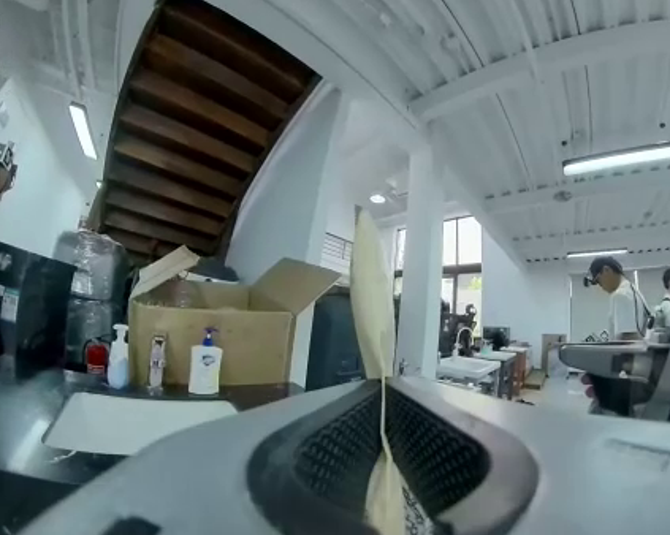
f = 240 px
Compare the surface at (513, 255) with the surface at (504, 292): which one is closer to the camera?
A) the surface at (513, 255)
B) the surface at (504, 292)
Answer:
A)
So how far away from us is the surface at (493, 136) in this picture?
A) 9 feet
B) 15 feet
C) 6 feet
Answer:
C)
Could you check which is nearer to the camera, the surface at (414, 279) or the surface at (513, 368)?
A) the surface at (513, 368)
B) the surface at (414, 279)
Answer:
B)
